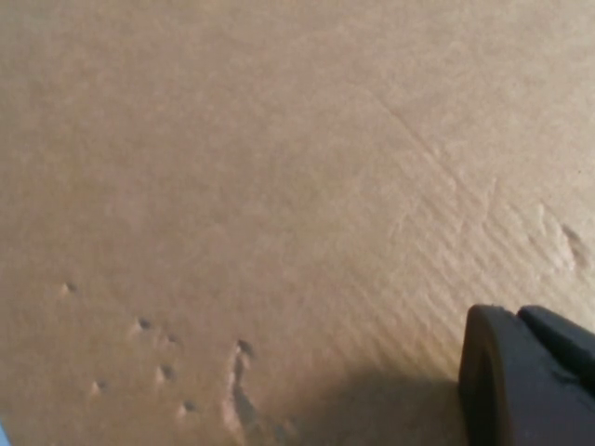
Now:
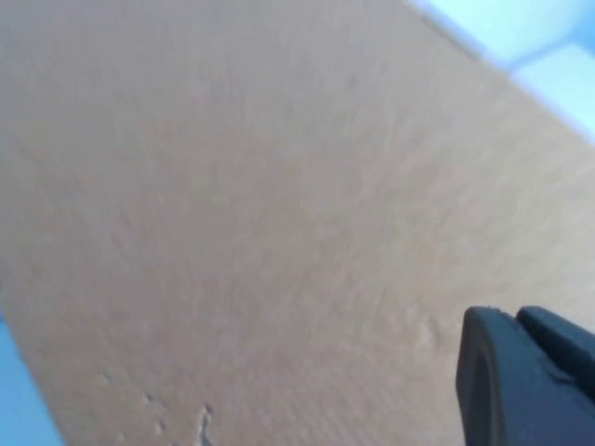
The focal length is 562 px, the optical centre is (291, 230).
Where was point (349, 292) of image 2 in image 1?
[442, 175]
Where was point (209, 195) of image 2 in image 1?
[227, 13]
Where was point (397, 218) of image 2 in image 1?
[507, 76]
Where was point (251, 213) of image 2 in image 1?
[292, 46]
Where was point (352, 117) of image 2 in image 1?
out of view
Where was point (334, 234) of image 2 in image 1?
[417, 89]
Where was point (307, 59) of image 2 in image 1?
out of view
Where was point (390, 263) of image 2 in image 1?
[500, 138]
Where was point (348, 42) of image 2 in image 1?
out of view
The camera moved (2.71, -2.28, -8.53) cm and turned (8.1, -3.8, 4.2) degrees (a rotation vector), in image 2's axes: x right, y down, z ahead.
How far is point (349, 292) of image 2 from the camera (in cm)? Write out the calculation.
Match in image 1: (442, 175)
Lens distortion: small
With the camera's turn undone = (442, 175) rotated by (-8.1, 3.8, -4.2) degrees = (480, 242)
Shift in x = 480 − 349 = 131 px
Pixels from centre = 480 − 291 = 189 px
Depth = (focal length × move right − pixels from centre × move ahead) / shift = (562 × 2.71 − 189 × (-8.53)) / 131 = (1523.02 − (-1612.17)) / 131 = 3135.19 / 131 = 23.9 cm
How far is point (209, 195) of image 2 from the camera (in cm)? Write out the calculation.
Match in image 1: (227, 13)
Lens distortion: small
With the camera's turn undone = (227, 13) rotated by (-8.1, 3.8, -4.2) degrees = (254, 105)
Shift in y = 105 − 195 = -90 px
Pixels from centre = 105 − 230 = -125 px
Depth = (focal length × move down − pixels from centre × move ahead) / shift = (562 × (-2.28) − (-125) × (-8.53)) / (-90) = (-1281.36 − 1066.25) / (-90) = -2347.61 / (-90) = 26.1 cm
